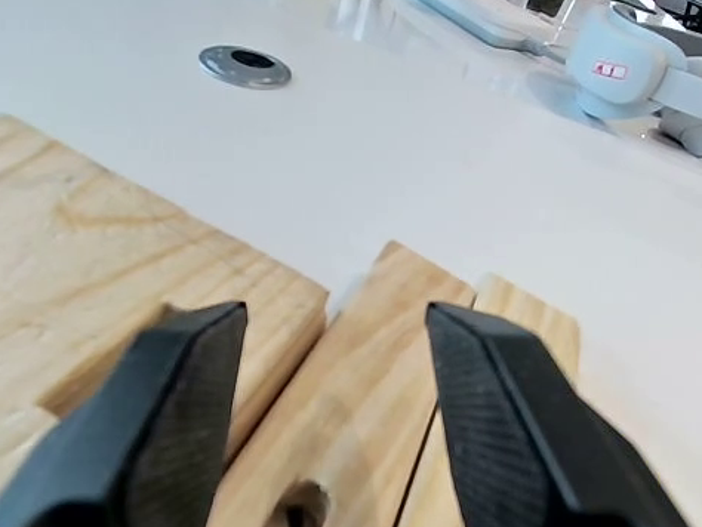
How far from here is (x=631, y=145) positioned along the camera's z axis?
378 mm

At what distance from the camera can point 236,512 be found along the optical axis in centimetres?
8.1

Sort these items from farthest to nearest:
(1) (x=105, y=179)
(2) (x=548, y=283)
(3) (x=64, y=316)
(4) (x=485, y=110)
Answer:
(4) (x=485, y=110), (2) (x=548, y=283), (1) (x=105, y=179), (3) (x=64, y=316)

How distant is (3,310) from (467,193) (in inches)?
8.42

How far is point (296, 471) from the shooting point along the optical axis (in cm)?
9.1

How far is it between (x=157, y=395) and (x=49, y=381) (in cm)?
4.5

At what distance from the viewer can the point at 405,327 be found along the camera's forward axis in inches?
5.17

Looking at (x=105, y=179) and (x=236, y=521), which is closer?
(x=236, y=521)

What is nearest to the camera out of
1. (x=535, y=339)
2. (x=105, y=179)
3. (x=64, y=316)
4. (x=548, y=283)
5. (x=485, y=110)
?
(x=535, y=339)

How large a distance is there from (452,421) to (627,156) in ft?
1.13

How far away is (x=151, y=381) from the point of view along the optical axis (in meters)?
0.06

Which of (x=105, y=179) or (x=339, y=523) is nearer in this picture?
(x=339, y=523)

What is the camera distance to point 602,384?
0.543ft

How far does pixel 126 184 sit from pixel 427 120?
222mm

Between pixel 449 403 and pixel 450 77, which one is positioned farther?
pixel 450 77

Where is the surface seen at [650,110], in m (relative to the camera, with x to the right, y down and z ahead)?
(0.232, -0.118, 0.375)

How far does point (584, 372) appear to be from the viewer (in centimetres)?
16.8

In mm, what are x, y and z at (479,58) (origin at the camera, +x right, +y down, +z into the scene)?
(124, -200, 469)

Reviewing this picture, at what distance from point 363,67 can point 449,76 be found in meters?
0.08

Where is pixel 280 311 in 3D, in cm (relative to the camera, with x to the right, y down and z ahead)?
(-1.9, 1.3, 12.2)

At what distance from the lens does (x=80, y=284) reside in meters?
0.11

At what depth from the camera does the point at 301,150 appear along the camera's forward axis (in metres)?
0.24

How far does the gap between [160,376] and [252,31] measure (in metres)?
0.36
